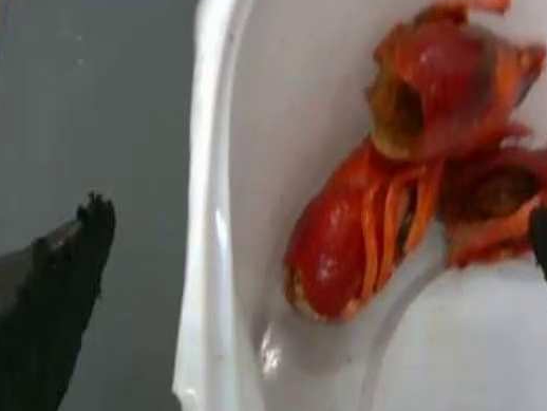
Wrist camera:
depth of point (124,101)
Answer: Close to 17.6 centimeters.
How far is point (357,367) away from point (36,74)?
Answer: My estimate is 12.8 centimeters.
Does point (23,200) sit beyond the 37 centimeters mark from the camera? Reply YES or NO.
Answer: NO
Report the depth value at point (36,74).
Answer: Somewhere near 17.0 centimeters.
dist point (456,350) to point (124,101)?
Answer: They're about 13.3 centimeters apart.
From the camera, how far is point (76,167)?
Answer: Point (76,167) sits about 16.3 centimeters away.
